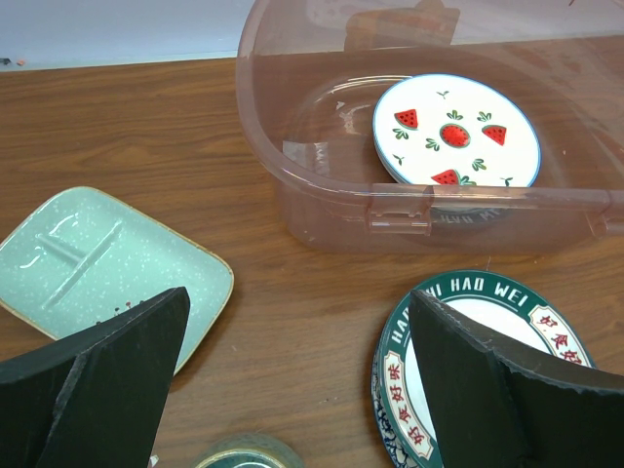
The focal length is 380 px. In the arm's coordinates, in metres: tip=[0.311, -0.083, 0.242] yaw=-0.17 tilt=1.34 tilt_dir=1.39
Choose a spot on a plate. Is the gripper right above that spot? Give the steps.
Plate: pixel (88, 257)
Spot straight below the gripper: (295, 383)
Gap right in the image ≈ -0.206 m
Gap up in the image ≈ 0.110 m
Image right, in the arm's axes = (cos(yaw), sin(yaw)) = (cos(-0.17), sin(-0.17)) = (0.986, -0.169)
Image up, in the arm's axes = (-sin(yaw), cos(yaw)) = (0.169, 0.986)
Move = gap right × image right + gap up × image up = -0.206 × (0.986, -0.169) + 0.110 × (0.169, 0.986) = (-0.185, 0.143) m
New position = tip + move = (0.311, -0.083) + (-0.185, 0.143) = (0.126, 0.060) m
Distance to move = √((-0.185)² + 0.143²) = 0.234 m
Lined up (within 0.02 m)? 0.234 ≥ 0.02, so no
